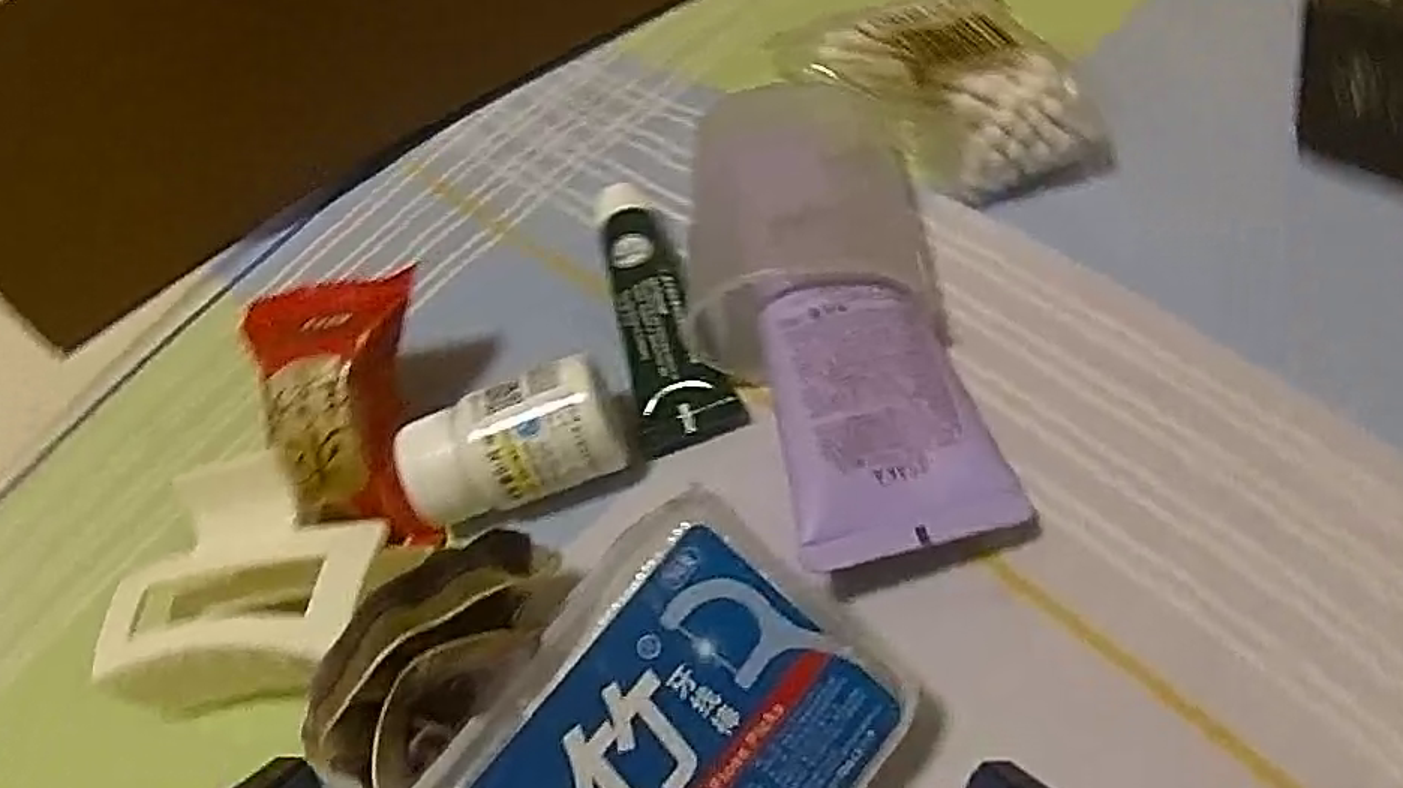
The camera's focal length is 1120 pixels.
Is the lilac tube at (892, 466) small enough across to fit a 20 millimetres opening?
No

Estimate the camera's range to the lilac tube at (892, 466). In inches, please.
About 8.1 inches

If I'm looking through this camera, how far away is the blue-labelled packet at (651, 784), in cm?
About 16.2 centimetres

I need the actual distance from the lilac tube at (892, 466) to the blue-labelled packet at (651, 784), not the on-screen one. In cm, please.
About 8.0 centimetres

